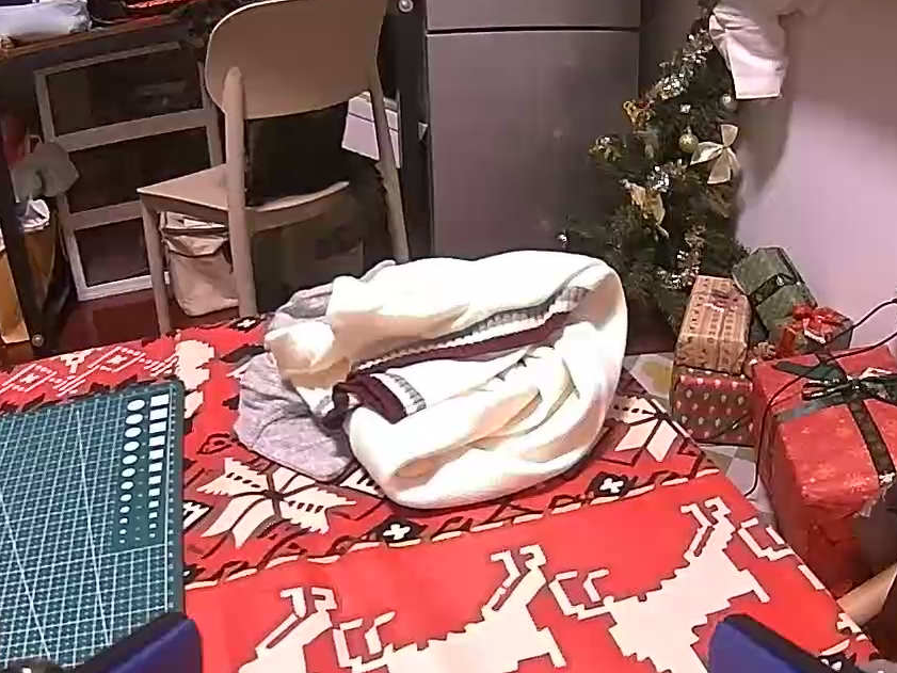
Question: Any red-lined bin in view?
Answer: no

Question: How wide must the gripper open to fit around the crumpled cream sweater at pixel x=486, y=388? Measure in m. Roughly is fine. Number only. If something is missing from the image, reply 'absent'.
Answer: 0.20

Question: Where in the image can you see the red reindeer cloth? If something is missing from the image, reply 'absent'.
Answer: x=465, y=666

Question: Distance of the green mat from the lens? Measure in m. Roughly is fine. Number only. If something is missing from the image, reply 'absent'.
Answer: 0.44

